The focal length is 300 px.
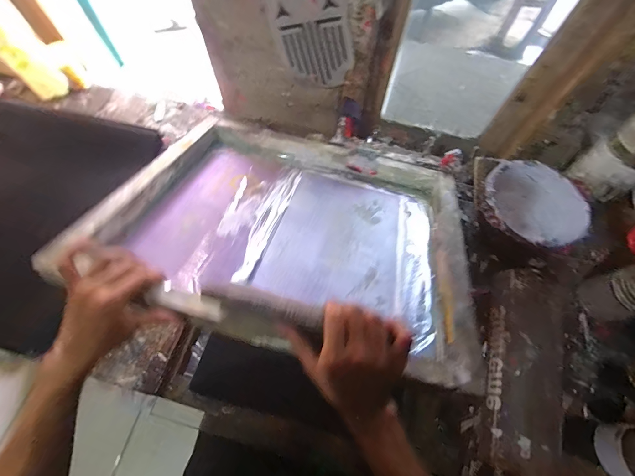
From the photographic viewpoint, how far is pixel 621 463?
0.47 meters

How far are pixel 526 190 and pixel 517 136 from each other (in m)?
0.21

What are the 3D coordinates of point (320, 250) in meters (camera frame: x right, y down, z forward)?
(0.006, 0.021, 0.509)

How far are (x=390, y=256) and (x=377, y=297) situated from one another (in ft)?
0.29

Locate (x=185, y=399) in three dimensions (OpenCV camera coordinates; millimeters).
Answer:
(-231, 283, 533)

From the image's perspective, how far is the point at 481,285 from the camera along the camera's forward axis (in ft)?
2.04

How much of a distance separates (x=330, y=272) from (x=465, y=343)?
0.21 metres

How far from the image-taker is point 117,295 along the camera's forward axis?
1.128 feet

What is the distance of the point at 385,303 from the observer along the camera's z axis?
44.8 cm

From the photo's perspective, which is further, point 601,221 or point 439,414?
point 601,221

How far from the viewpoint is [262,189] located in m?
0.60

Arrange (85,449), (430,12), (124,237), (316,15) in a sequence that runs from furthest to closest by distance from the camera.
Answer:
(430,12) → (85,449) → (316,15) → (124,237)

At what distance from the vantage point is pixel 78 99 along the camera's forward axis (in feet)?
2.57

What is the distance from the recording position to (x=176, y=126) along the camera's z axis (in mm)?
774

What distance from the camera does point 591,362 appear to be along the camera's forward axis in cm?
53.9

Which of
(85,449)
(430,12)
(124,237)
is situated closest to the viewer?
(124,237)

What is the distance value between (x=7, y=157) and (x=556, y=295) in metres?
1.15

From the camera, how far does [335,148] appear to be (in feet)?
2.21

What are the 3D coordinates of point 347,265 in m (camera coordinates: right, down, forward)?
(0.049, 0.045, 0.492)

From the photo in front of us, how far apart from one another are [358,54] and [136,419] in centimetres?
130.0

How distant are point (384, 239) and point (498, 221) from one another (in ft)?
0.74

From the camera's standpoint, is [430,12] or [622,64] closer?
[622,64]

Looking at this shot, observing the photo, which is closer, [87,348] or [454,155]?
[87,348]
